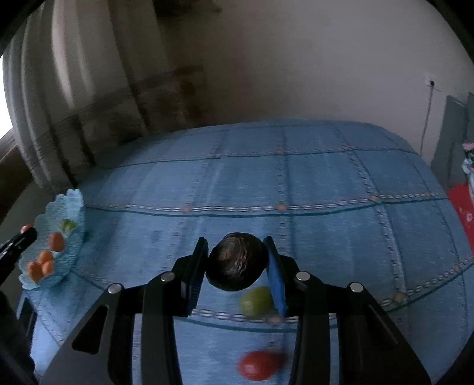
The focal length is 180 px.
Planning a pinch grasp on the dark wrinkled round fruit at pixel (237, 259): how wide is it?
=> About 3.2 cm, judging by the image.
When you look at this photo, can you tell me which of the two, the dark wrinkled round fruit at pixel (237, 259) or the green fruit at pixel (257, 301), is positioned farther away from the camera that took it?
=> The green fruit is the farther one.
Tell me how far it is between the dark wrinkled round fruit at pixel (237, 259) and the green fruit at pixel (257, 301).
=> That's roughly 5.9 cm.
